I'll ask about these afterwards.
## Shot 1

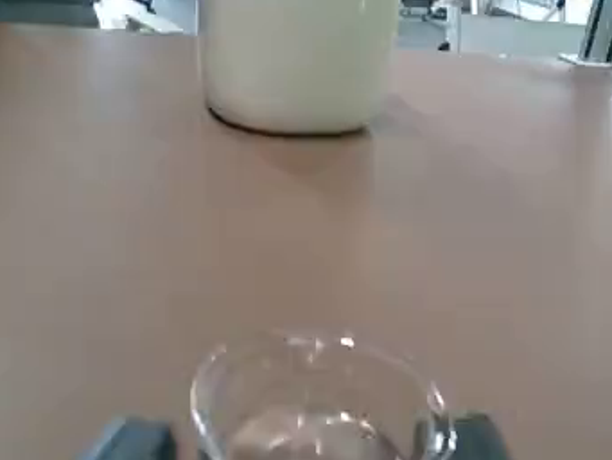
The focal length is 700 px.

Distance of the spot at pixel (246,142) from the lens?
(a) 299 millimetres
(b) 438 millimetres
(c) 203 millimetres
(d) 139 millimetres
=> b
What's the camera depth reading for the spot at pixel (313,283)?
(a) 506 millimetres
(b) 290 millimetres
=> b
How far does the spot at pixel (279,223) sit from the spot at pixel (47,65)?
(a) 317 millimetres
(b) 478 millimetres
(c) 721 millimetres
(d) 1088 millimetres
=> a
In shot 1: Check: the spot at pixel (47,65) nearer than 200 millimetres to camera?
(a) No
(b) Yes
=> a
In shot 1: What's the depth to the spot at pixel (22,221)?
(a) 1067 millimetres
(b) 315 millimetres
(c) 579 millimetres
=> b
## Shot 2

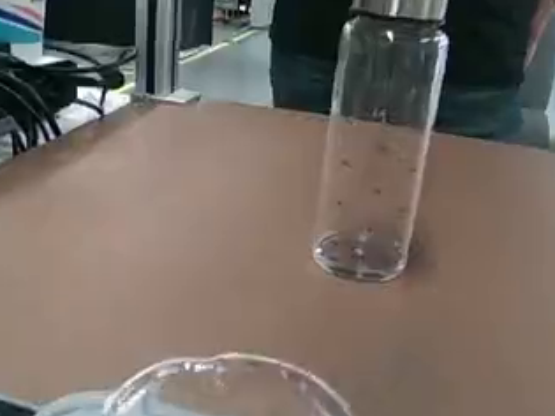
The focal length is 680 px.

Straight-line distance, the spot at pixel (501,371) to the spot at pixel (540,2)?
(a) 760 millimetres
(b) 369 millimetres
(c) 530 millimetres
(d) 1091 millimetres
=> a
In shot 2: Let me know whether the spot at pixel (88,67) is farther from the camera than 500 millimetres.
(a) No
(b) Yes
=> b
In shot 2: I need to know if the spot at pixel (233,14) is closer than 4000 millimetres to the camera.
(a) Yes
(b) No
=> b
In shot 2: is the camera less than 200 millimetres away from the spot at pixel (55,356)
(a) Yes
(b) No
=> b
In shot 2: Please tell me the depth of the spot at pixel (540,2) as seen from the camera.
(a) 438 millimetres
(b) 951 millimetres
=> b
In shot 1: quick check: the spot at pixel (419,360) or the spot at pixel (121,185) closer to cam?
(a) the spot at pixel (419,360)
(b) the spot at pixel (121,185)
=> a
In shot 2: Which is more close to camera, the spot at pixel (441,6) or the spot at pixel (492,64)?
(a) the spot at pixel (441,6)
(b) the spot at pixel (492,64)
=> a
